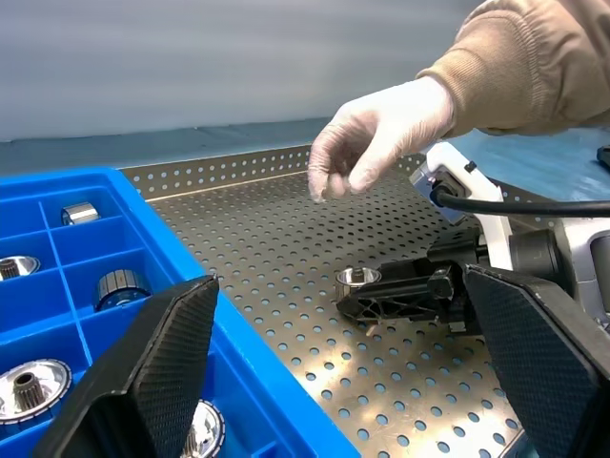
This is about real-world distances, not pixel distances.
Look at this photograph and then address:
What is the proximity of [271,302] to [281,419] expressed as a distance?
140mm

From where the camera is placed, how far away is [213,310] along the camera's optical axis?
0.102m

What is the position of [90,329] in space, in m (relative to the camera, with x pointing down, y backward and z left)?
(0.050, -0.195, 0.115)

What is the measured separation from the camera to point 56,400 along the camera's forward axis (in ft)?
0.549

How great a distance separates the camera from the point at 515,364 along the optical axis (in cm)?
8.0

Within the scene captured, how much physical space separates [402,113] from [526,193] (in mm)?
269

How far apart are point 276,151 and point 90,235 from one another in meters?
0.272

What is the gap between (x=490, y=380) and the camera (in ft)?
0.769

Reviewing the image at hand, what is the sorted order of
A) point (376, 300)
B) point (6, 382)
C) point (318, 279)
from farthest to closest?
1. point (318, 279)
2. point (376, 300)
3. point (6, 382)

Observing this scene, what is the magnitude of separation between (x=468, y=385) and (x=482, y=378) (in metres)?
0.013

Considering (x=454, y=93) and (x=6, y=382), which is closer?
(x=6, y=382)

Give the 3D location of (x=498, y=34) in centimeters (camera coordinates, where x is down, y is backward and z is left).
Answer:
(-15.2, -27.8, -14.5)

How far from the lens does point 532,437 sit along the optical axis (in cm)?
7.5

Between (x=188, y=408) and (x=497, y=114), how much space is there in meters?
0.316

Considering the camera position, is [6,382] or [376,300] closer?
[6,382]

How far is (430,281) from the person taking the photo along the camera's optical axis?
0.212 m

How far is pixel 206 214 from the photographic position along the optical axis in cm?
38.7

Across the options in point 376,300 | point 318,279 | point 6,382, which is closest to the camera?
point 6,382

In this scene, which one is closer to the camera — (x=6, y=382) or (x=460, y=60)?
(x=6, y=382)

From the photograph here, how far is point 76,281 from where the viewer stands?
235 mm

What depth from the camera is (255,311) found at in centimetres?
26.6

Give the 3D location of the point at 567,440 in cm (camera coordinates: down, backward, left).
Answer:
(3.6, -6.4, -4.5)

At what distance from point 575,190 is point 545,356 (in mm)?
653
